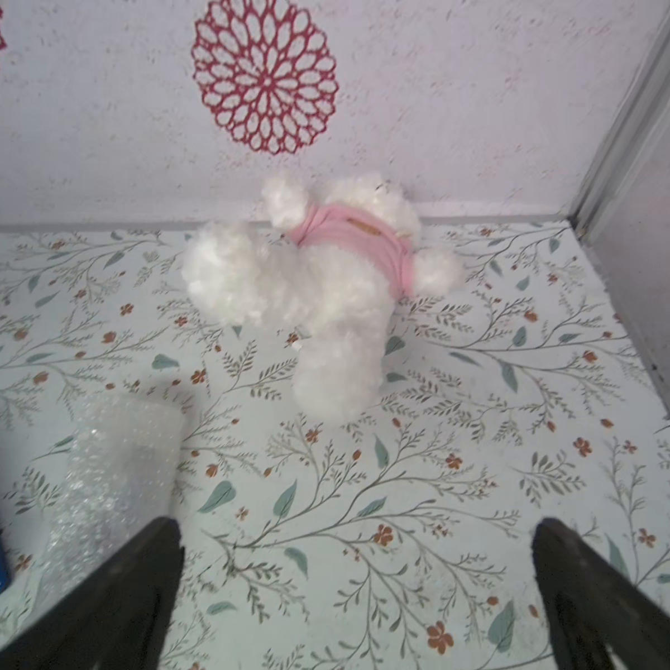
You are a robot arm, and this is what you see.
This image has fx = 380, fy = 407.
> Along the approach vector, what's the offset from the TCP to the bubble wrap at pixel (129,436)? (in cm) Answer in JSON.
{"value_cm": 18.7}
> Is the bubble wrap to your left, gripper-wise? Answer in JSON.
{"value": true}
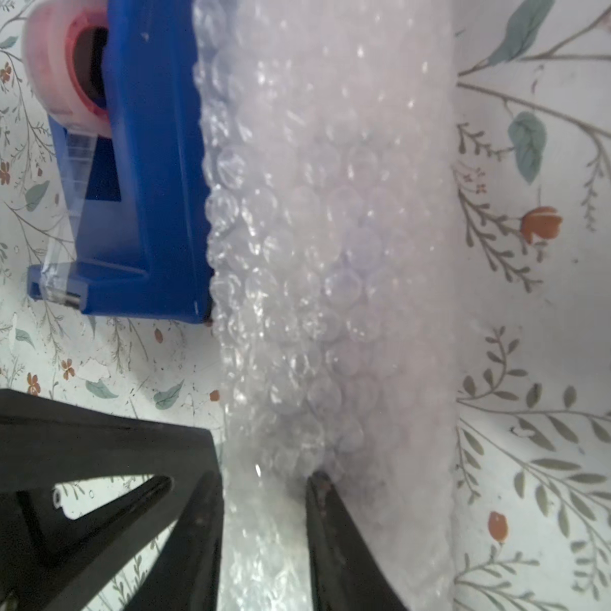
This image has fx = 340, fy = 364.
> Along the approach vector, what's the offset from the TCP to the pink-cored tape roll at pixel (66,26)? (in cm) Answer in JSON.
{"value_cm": 8.2}
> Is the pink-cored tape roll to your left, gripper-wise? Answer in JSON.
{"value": true}
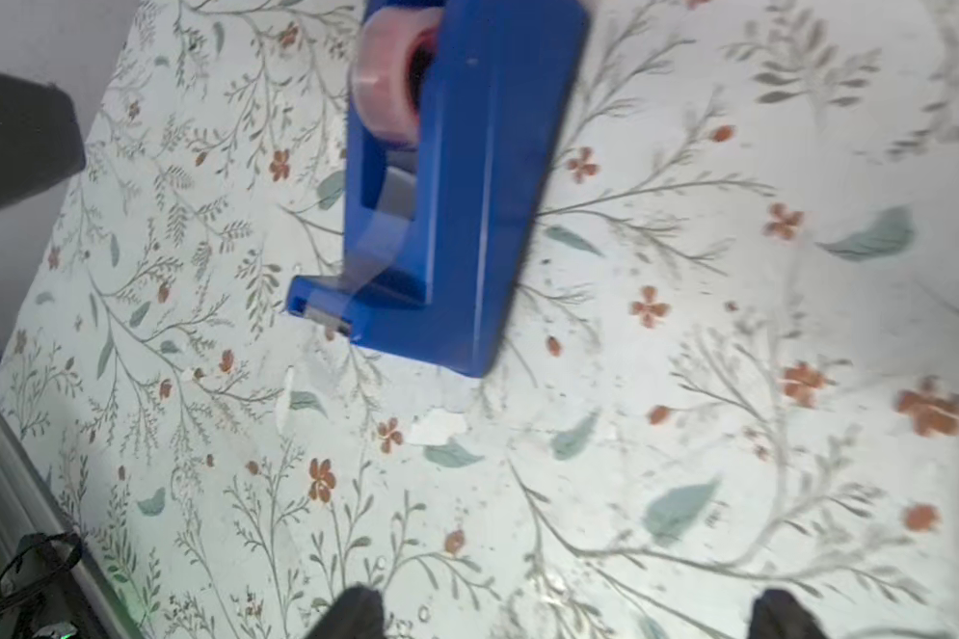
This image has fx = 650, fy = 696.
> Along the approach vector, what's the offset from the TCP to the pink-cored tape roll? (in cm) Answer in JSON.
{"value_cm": 16.2}
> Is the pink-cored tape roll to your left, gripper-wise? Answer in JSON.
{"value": true}
